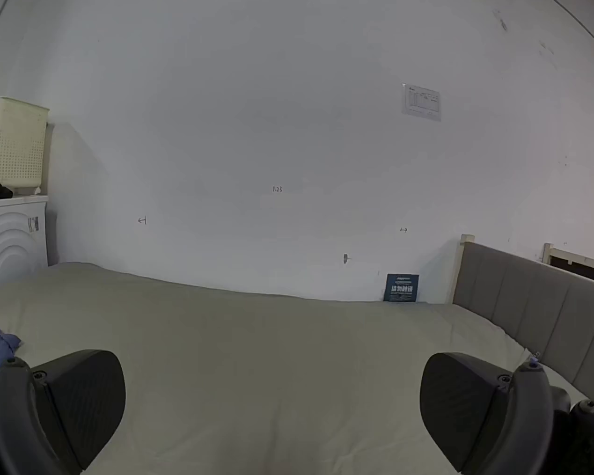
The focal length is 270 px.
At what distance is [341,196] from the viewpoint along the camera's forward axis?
1171 mm

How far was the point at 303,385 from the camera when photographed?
0.57 metres

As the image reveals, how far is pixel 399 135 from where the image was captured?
1.14 m

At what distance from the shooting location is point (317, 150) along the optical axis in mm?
1133

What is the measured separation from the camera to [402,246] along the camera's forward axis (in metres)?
1.22

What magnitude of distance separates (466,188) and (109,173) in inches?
72.24

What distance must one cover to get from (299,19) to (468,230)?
1.38 meters

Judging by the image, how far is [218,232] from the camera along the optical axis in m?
1.16

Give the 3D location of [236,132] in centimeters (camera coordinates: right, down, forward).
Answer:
(-26.5, -46.5, 110.0)

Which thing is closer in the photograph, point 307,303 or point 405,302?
point 307,303

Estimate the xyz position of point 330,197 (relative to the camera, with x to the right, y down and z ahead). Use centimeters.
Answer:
(15.1, -17.6, 116.9)

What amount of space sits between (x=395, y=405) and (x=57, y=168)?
1.84m

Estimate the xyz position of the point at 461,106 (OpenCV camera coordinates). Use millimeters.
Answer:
(889, -674, 1130)

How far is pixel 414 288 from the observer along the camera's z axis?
1254mm

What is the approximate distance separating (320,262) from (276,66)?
0.94m

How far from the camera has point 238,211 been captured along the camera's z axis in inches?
45.47

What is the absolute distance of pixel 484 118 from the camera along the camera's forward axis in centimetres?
114.5

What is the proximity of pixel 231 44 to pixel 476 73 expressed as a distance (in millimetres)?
1351

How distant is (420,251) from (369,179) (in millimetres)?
442

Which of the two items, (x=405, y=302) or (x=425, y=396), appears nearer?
(x=425, y=396)
